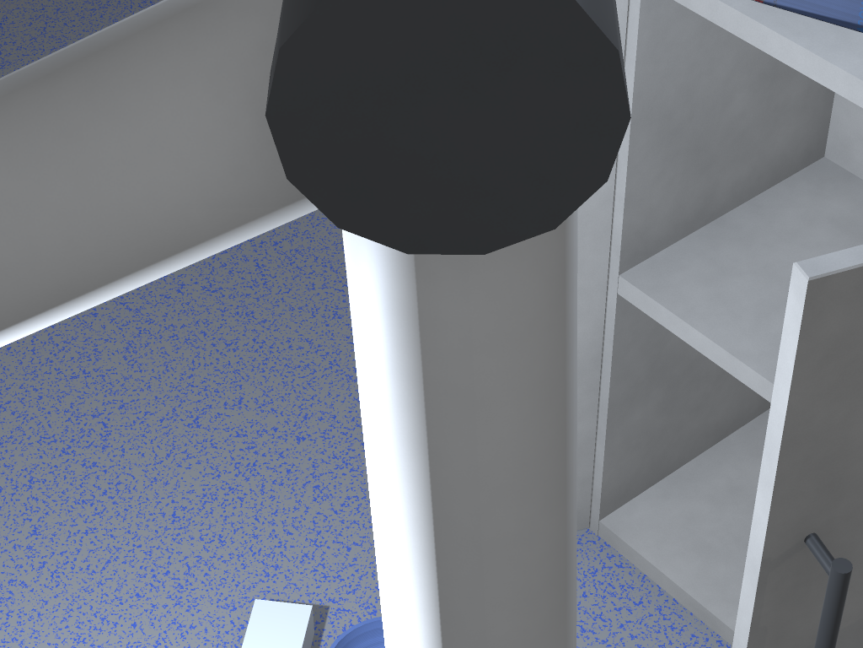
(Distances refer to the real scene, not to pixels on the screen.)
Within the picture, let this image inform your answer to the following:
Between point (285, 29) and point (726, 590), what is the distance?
88.3 centimetres

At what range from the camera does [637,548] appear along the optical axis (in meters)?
1.387

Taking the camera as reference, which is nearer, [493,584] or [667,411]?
[493,584]

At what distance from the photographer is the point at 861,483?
995mm

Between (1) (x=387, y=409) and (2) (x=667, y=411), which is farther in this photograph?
(2) (x=667, y=411)

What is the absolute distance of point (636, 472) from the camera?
55.38 inches

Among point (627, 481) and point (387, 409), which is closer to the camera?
point (387, 409)

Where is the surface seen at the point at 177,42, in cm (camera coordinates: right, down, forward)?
(-8.0, -8.9, 59.8)

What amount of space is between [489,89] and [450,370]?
0.437ft

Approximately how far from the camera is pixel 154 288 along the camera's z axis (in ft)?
5.360

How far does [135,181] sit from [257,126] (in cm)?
4.5

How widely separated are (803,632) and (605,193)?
0.310m

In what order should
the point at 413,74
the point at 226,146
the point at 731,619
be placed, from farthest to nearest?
the point at 731,619 > the point at 226,146 > the point at 413,74

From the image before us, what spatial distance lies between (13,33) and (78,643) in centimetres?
81.0

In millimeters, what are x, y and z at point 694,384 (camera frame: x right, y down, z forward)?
(194, 44, 1395)

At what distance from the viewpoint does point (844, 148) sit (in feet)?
4.351

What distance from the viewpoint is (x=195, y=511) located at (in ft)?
4.717

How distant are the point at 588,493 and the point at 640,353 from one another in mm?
131

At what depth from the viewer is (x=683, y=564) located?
1375 millimetres

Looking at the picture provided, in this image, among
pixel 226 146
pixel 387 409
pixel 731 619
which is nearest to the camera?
pixel 226 146

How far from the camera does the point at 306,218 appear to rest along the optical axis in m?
1.706

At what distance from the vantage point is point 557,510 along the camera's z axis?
0.734m

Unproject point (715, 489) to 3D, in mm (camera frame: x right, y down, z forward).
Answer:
(215, 125, 1431)
